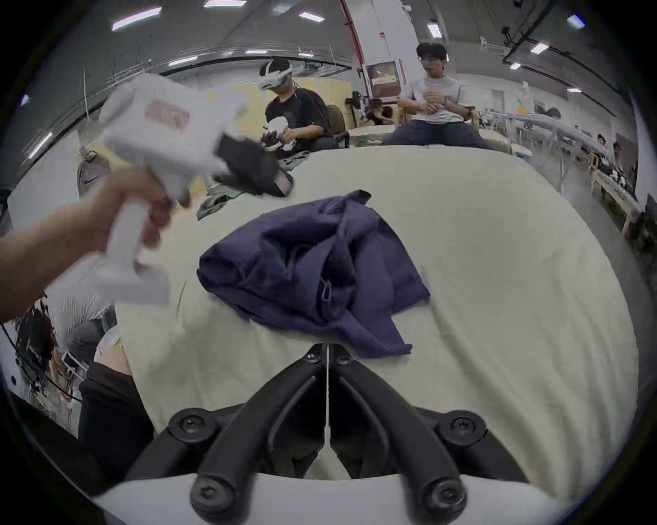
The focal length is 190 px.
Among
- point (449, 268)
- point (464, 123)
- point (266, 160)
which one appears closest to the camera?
point (266, 160)

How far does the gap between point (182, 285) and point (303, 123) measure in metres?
1.257

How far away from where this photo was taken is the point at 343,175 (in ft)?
1.842

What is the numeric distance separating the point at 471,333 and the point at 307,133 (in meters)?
1.300

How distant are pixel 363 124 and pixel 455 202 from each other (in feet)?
10.317

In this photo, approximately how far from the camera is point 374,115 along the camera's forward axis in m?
2.413

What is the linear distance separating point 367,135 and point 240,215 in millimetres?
1638

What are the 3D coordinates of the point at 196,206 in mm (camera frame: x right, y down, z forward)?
(-757, -325, 916)

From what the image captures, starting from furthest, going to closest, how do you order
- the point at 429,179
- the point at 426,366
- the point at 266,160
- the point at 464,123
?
the point at 464,123, the point at 429,179, the point at 266,160, the point at 426,366

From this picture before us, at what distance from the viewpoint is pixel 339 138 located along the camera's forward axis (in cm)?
125.0

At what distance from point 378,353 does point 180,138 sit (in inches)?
9.58

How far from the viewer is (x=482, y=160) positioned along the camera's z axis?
19.43 inches

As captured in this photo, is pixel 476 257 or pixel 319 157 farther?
pixel 319 157

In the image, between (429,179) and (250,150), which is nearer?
(250,150)

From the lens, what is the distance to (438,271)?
0.211 metres

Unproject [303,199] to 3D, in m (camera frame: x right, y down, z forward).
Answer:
(-0.066, -0.164, 0.479)

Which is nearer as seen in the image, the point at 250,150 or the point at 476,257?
the point at 250,150

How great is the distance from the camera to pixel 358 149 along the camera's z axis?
2.766ft

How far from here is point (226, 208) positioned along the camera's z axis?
626 mm

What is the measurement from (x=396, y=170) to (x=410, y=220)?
0.295 m

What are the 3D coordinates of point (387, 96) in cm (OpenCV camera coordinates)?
(104.5, -295.7, 252.4)

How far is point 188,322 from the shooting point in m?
0.246

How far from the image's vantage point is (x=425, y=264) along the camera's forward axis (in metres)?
0.225
